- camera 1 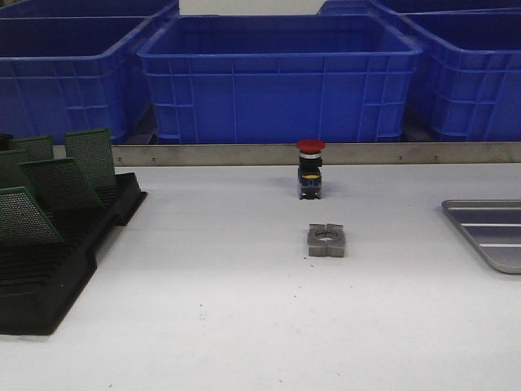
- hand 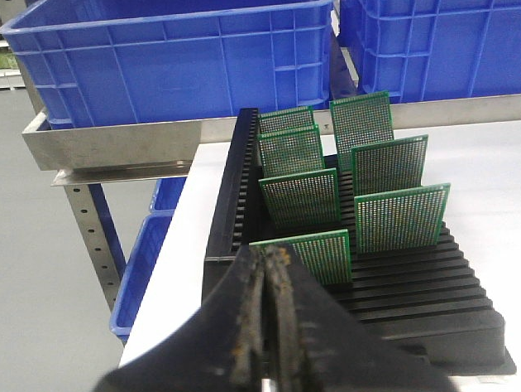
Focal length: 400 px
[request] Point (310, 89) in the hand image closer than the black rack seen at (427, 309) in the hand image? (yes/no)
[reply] No.
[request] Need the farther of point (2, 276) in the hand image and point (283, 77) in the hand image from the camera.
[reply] Point (2, 276) in the hand image.
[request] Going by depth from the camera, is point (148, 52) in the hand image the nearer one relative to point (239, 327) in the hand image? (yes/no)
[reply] No.
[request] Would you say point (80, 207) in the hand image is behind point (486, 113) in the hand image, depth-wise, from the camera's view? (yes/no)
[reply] Yes.
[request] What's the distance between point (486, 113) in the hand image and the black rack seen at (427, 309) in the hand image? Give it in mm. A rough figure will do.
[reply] 405 mm.
